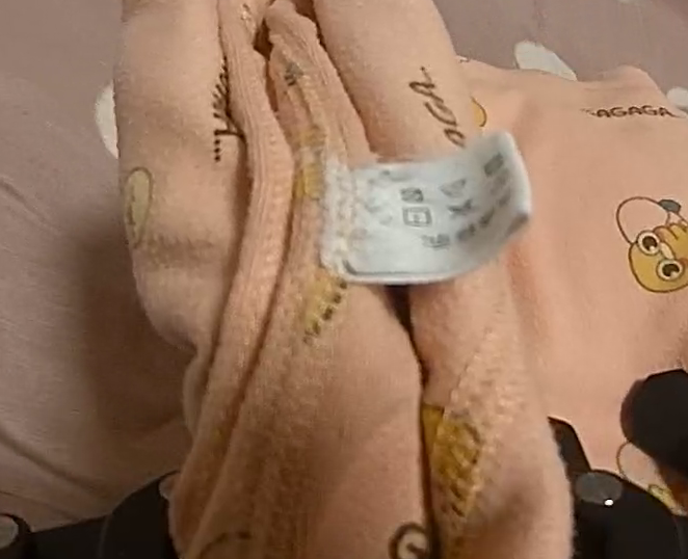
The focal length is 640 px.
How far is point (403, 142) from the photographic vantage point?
0.087 m

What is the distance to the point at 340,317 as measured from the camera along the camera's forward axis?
0.075 metres

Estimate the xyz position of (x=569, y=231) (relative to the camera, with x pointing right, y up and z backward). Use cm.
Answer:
(5.3, 1.1, -14.5)

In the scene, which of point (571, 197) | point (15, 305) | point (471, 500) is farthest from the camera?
point (15, 305)

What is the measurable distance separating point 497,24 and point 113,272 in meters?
0.391

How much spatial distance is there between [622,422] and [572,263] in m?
0.039

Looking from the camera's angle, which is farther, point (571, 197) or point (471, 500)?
point (571, 197)

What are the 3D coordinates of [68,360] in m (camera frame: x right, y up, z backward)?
(-0.102, -0.032, -0.221)

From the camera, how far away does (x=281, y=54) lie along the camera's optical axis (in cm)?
9.8

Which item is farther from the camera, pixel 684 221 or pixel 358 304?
pixel 684 221

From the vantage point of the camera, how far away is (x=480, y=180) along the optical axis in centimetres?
8.0

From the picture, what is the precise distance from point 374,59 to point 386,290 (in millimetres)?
39

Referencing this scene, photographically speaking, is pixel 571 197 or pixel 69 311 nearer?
pixel 571 197

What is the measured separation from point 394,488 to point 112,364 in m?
0.184

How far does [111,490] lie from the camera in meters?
0.205

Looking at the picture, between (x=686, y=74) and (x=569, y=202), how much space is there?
21.22 inches

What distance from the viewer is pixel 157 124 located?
0.303 ft

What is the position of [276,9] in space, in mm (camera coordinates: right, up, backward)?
(-12, 47, -105)

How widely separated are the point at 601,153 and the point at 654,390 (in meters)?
0.066

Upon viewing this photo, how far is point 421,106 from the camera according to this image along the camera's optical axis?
3.54 inches

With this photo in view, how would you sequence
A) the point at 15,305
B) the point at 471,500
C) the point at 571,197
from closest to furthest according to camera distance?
the point at 471,500
the point at 571,197
the point at 15,305

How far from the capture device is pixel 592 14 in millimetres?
528

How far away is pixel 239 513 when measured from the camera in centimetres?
7.1
